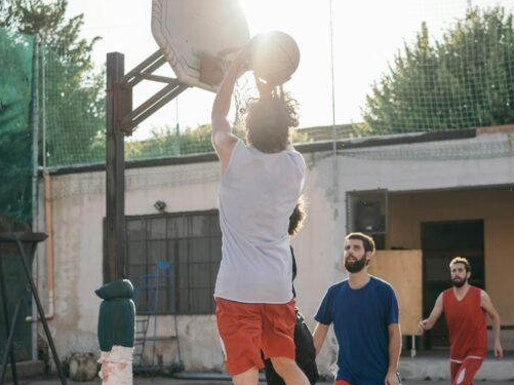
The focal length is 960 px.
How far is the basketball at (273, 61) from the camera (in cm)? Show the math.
Edges: (276, 30), (276, 86)
Physical size: about 25.1 cm
Apparent size = 86 - 30 = 56 px
Depth = focal length * physical size / apparent size = 960 * 25.1 / 56 = 430.3 cm
